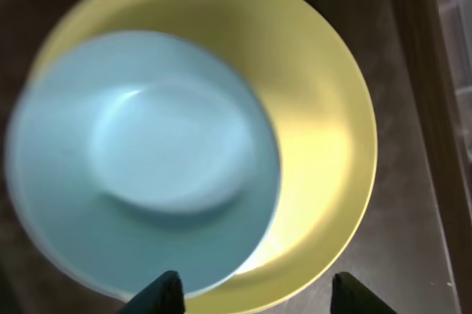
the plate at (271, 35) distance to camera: 16.9 cm
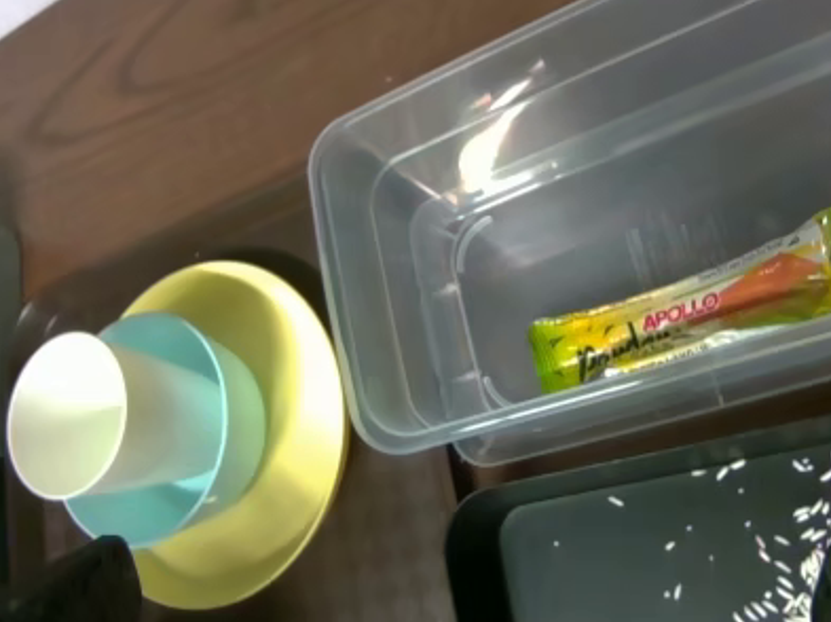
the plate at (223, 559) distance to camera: 36.3 cm
